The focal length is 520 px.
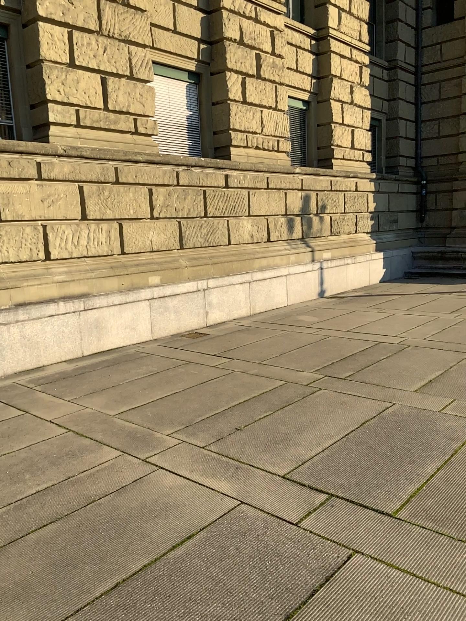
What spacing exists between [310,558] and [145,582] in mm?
787

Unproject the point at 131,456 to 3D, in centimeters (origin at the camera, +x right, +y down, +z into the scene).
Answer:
(-73, 110, 374)

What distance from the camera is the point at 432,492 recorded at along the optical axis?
288 centimetres

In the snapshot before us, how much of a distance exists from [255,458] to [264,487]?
16.5 inches

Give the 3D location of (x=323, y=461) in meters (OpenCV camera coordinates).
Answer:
(0.62, 1.07, 3.51)

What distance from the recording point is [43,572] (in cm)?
249

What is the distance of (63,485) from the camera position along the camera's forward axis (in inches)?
132

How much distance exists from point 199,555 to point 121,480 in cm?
100

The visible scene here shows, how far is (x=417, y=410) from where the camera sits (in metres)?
4.31

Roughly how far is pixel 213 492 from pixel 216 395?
186 cm

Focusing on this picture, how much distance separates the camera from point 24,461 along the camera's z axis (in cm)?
370

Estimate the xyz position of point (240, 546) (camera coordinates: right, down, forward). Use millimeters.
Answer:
(42, 1225, 2609)

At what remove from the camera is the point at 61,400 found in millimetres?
4938

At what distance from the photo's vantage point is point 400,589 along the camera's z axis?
2.18 metres

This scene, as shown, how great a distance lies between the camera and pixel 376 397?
467cm

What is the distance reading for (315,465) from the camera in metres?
3.44
